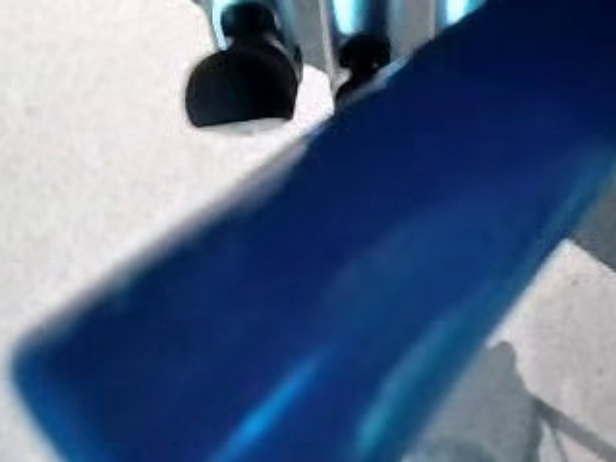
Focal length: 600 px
Input: Of the two, the point at column 194, row 198 and the point at column 263, row 287, which one is farther back?
Output: the point at column 194, row 198
Input: Where along the depth axis is the point at column 248, row 317, counting from the camera? A rough figure will do.
Output: 67 millimetres
Input: How far from the camera would you say the point at column 466, row 401 is? A rough figure will do.
Output: 358 millimetres
Input: Quick one: depth of the point at column 282, row 211? A rough figure will do.
Output: 74 millimetres
Input: The point at column 329, row 385 from the point at column 194, row 198, distance? A rough figure will do.
Output: 366 millimetres
Input: Along the viewing direction, how far away is the point at column 329, row 385? A rough figure will do.
Output: 65 millimetres
Input: Range to the point at column 421, row 184? A rough figure will do.
Output: 75 millimetres
Input: How far is the point at column 282, row 211 located from the point at column 466, row 401? A rough figure will do.
Output: 319 millimetres
